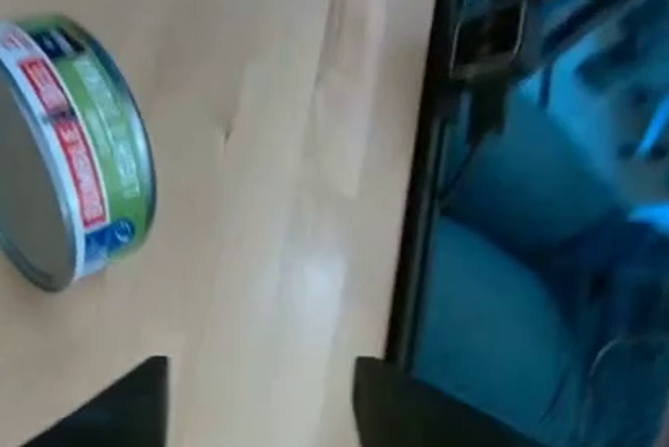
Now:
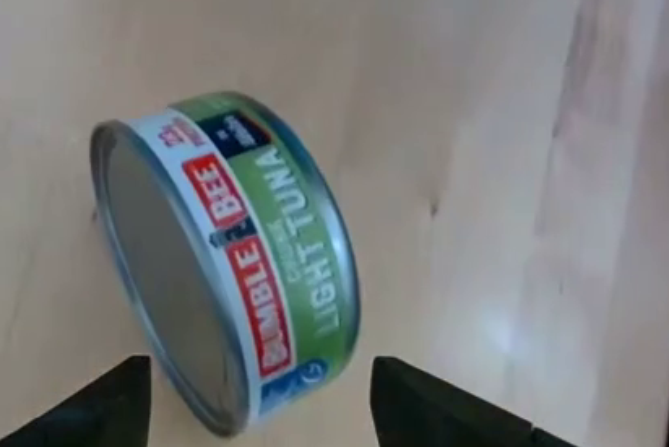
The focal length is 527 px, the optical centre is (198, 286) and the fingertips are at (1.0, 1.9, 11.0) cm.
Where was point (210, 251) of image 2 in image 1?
[41, 126]
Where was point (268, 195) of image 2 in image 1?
[84, 89]
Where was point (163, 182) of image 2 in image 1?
[2, 72]
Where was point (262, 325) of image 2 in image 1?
[82, 184]
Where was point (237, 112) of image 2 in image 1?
[60, 27]
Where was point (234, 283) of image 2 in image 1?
[60, 151]
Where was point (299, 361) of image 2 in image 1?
[112, 218]
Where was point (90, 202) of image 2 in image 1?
out of view
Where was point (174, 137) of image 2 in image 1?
[9, 41]
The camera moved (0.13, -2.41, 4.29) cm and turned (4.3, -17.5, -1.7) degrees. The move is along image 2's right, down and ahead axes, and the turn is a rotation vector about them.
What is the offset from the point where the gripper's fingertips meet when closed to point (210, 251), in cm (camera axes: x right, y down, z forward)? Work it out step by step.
In image 1: (41, 126)
Lens distortion: small
Corrected for the turn = (41, 126) rotated by (-4.3, 17.5, 1.7) degrees = (212, 172)
Disparity in y = 172 - 251 = -79 px
Pixels from centre = 172 - 286 = -114 px
Depth = (focal length * move down - pixels from centre * move ahead) / disparity = (527 * (-2.41) - (-114) * 4.29) / (-79) = (-1270.07 - (-489.06)) / (-79) = -781.01 / (-79) = 9.9 cm
Right of the camera = (x - centre x) * depth / focal length = (210 - 198) * 9.9 / 527 = 0.2 cm
Down from the camera = (y - centre y) * depth / focal length = (251 - 286) * 9.9 / 527 = -0.7 cm
Offset = (right, down, depth) - fingertips = (0.2, -0.7, 9.9) - (1.0, 1.9, 11.0) = (-0.8, -2.6, -1.1) cm
Between the fingers? no
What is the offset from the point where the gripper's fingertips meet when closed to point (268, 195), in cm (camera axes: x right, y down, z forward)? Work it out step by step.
In image 1: (84, 89)
Lens distortion: small
Corrected for the turn = (84, 89) rotated by (-4.3, 17.5, 1.7) degrees = (253, 135)
Disparity in y = 135 - 195 = -60 px
Pixels from centre = 135 - 286 = -151 px
Depth = (focal length * move down - pixels from centre * move ahead) / disparity = (527 * (-2.41) - (-151) * 4.29) / (-60) = (-1270.07 - (-647.79)) / (-60) = -622.28 / (-60) = 10.4 cm
Right of the camera = (x - centre x) * depth / focal length = (268 - 198) * 10.4 / 527 = 1.4 cm
Down from the camera = (y - centre y) * depth / focal length = (195 - 286) * 10.4 / 527 = -1.8 cm
Offset = (right, down, depth) - fingertips = (1.4, -1.8, 10.4) - (1.0, 1.9, 11.0) = (0.4, -3.7, -0.6) cm
Between the fingers? no
